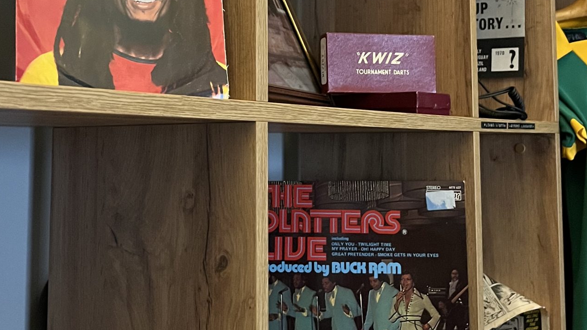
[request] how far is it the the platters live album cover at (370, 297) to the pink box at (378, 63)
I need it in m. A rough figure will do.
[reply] 0.3
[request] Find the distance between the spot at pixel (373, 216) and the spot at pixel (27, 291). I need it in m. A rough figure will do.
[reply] 0.4
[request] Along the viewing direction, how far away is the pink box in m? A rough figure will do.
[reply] 1.6
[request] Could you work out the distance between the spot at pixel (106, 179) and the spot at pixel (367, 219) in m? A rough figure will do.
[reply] 0.4
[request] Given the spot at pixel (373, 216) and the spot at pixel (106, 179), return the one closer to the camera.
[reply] spot at pixel (106, 179)
